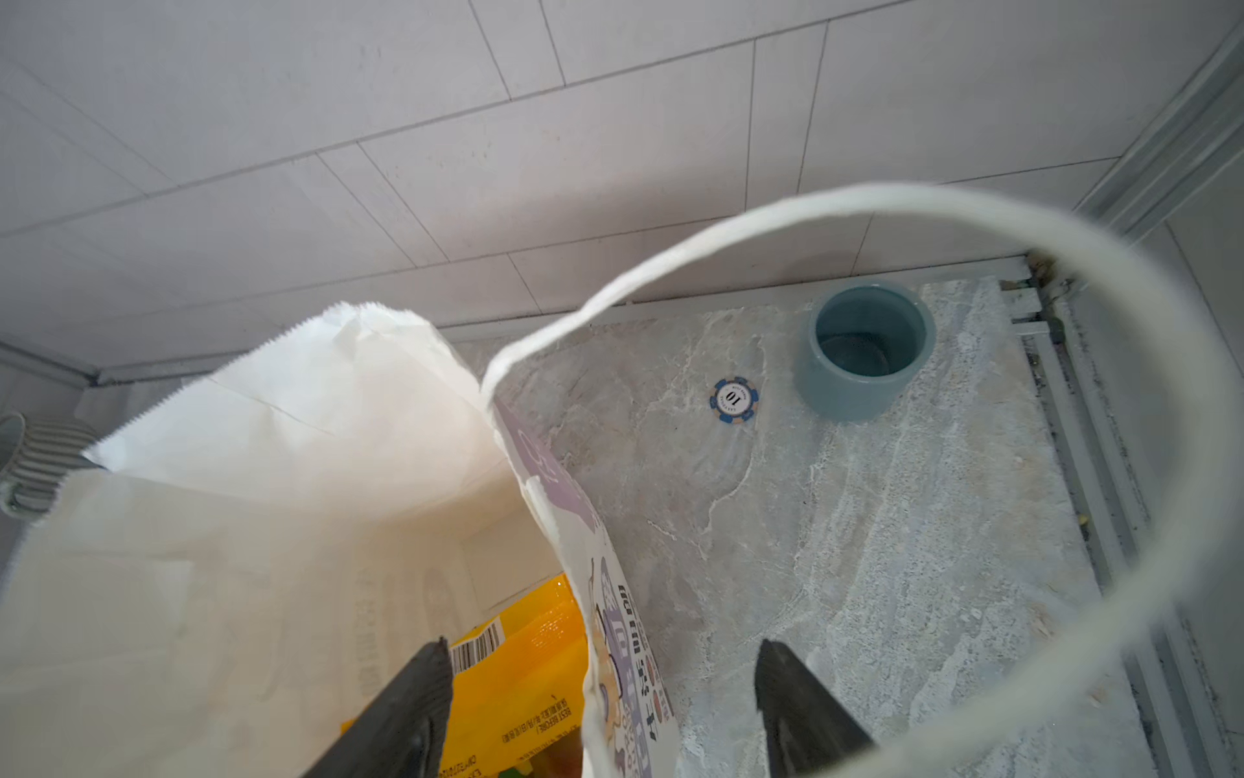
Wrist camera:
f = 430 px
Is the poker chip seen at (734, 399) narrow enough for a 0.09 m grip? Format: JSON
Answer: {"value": true}
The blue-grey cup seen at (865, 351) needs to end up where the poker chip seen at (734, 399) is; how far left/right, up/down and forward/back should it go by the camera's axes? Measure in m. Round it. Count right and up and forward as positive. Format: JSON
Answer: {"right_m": -0.10, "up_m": -0.04, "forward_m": 0.02}
